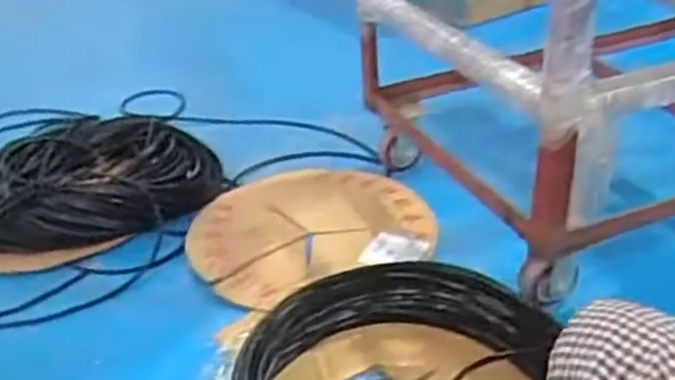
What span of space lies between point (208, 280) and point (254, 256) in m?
0.098

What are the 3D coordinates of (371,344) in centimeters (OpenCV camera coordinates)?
(5.1, 24.2, 115.9)

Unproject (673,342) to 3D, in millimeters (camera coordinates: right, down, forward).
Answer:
(243, 111, 545)

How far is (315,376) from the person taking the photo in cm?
110.3

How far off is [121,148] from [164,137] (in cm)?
13.8

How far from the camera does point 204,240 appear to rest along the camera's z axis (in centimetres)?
141.5

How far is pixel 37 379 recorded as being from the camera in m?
1.104

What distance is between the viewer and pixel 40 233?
138.8 centimetres

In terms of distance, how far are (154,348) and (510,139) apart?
3.023ft

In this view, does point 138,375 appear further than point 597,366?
Yes

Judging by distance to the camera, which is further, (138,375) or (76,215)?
(76,215)

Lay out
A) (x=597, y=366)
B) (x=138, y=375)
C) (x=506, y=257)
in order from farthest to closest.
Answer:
(x=506, y=257) → (x=138, y=375) → (x=597, y=366)

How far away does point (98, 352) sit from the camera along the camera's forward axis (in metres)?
1.152

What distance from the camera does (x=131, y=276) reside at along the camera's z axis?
1380mm

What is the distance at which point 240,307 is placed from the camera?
1.269 metres

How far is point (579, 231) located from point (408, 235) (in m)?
0.374

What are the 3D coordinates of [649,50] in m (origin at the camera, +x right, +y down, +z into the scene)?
(0.739, -0.326, 1.830)

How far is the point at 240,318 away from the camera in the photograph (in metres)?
1.240

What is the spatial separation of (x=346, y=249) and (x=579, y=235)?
439 millimetres

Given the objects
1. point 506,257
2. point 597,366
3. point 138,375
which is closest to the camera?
point 597,366

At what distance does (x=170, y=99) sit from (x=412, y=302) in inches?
43.79

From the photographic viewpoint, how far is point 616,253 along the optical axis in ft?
4.223
